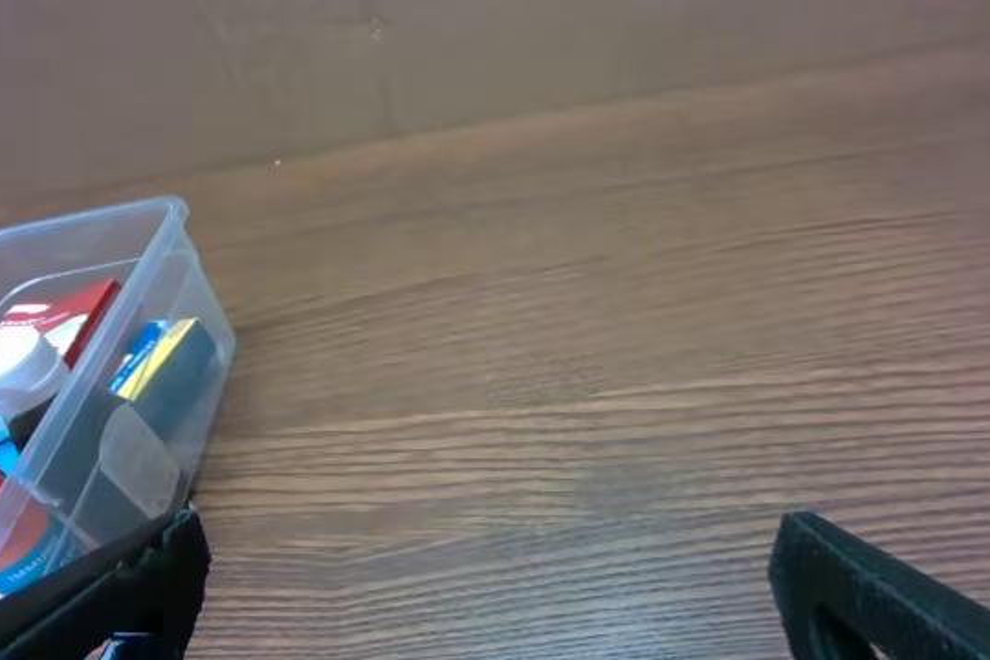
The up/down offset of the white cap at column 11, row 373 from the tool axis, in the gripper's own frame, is 3 cm down.
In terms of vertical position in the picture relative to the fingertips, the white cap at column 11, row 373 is further up.
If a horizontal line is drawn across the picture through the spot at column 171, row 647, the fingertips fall above it.
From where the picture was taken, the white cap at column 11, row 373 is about 22 cm away.
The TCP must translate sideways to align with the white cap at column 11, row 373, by 17 cm left.
